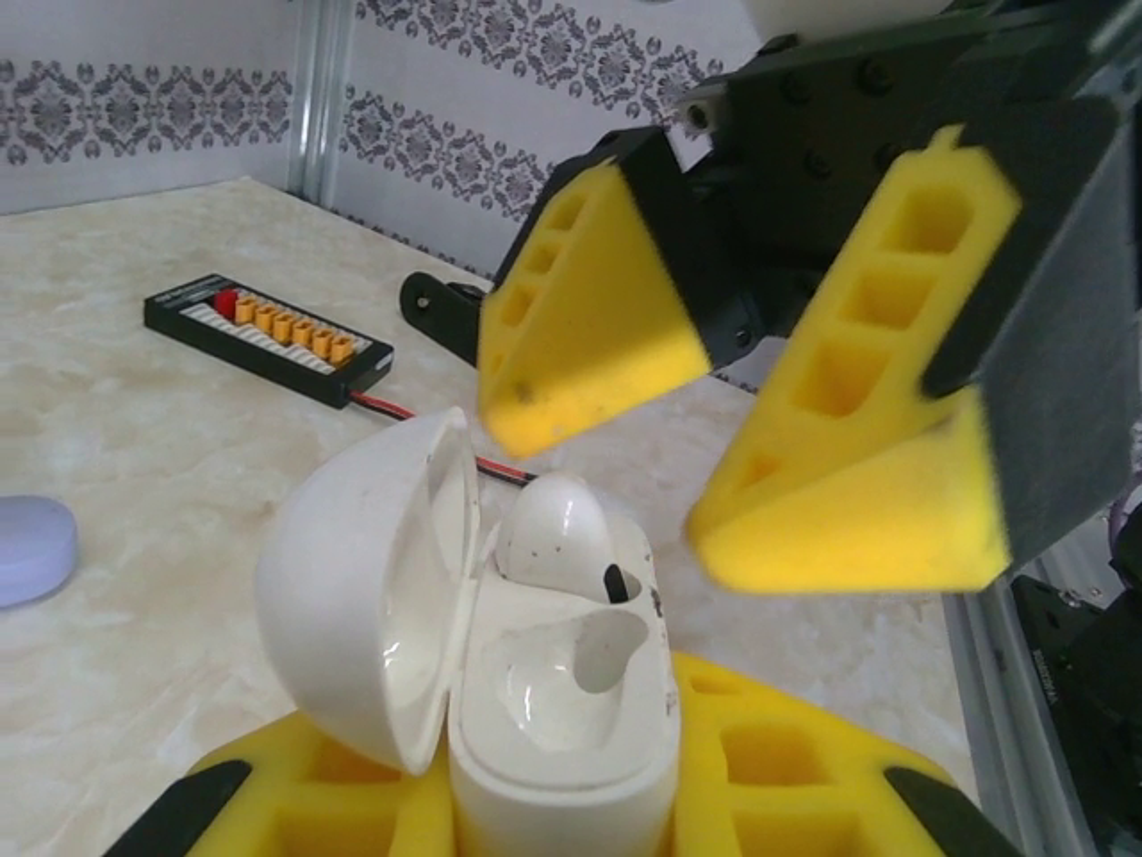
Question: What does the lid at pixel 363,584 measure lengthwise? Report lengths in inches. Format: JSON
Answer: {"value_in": 1.3}

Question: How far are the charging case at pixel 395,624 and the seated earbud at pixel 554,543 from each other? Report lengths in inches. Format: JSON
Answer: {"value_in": 0.9}

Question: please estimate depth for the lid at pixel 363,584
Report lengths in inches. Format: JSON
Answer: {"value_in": 2.1}

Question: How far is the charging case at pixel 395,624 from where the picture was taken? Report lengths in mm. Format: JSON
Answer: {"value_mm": 59}

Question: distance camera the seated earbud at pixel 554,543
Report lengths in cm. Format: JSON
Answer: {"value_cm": 7.7}

